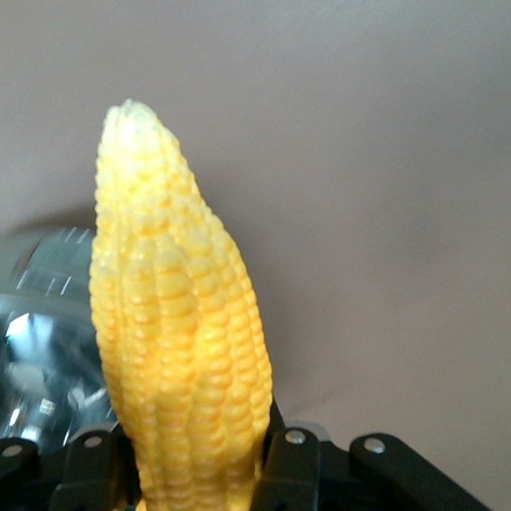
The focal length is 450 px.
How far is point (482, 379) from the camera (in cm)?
43.2
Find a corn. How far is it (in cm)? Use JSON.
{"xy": [175, 316], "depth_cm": 10.1}
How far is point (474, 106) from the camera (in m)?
0.347
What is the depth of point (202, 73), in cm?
33.6
